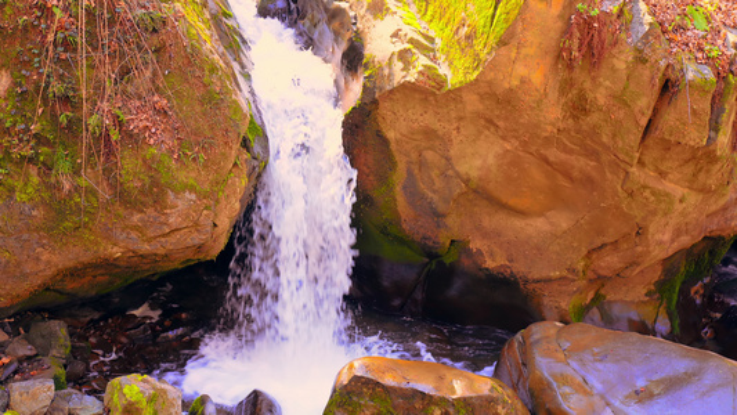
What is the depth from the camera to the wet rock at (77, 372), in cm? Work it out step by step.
Edge pixels: (75, 359), (75, 381)
Physical size across the line of sight ≈ 20.3 cm
Size in pixels = 381 − 359 = 22 px
Focal length ≈ 480 px
Depth = focal length × physical size ÷ size in pixels = 480 × 20.3 ÷ 22 = 442.9 cm
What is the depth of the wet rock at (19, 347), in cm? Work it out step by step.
Edge pixels: (4, 350), (36, 350)
Physical size across the line of sight ≈ 27.3 cm
Size in pixels = 36 − 4 = 32 px
Depth = focal length × physical size ÷ size in pixels = 480 × 27.3 ÷ 32 = 409.5 cm
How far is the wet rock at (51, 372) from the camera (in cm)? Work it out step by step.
Edge pixels: (56, 357), (56, 389)
Physical size across the line of sight ≈ 27.1 cm
Size in pixels = 389 − 357 = 32 px
Depth = focal length × physical size ÷ size in pixels = 480 × 27.1 ÷ 32 = 406.5 cm
